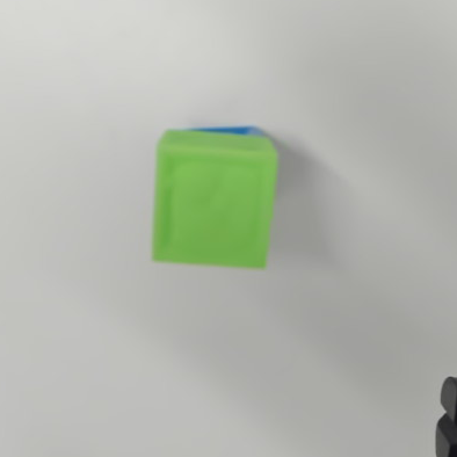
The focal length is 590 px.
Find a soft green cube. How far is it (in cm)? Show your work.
Position in the image: (216, 175)
Opposite edges: (155, 192), (273, 199)
Size in pixels = sqrt((273 - 155)**2 + (199 - 192)**2) = 118 px
Physical size ~ 5.4 cm
Depth = focal length * physical size / size in pixels = 590 * 5.4 / 118 = 27.0 cm
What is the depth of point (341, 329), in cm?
39.8
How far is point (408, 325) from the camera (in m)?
0.40
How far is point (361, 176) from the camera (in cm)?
36.9
